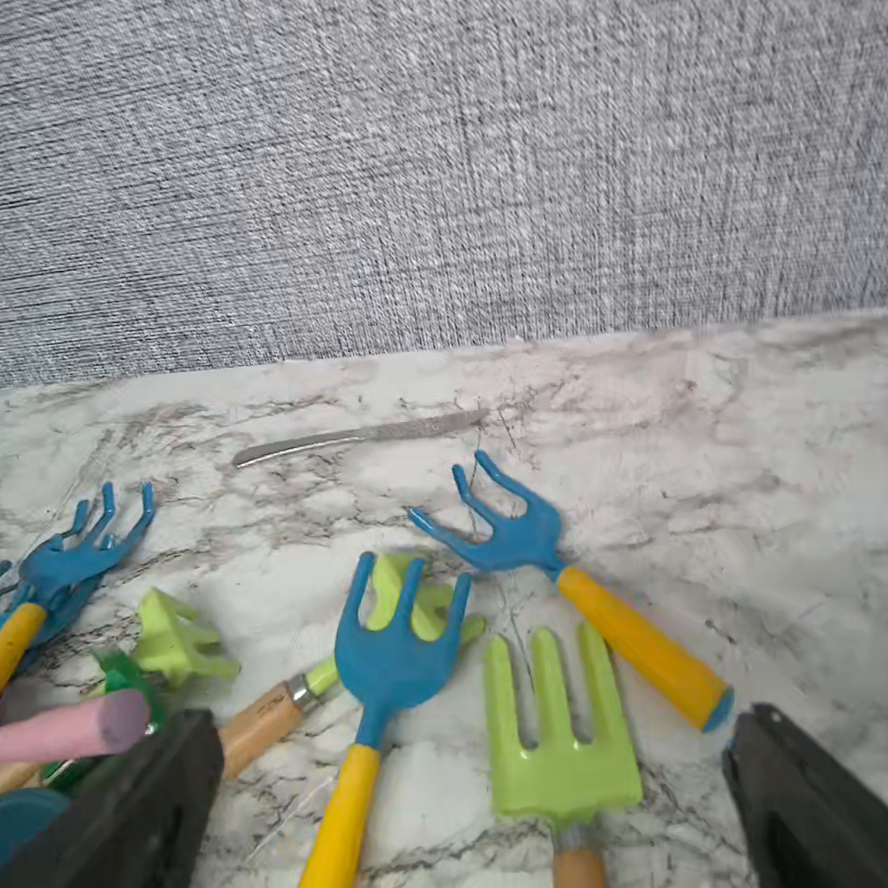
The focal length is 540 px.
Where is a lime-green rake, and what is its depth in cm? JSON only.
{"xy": [561, 780], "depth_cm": 26.1}
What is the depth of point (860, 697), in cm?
26.7
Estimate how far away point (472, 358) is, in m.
0.52
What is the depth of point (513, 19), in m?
0.40
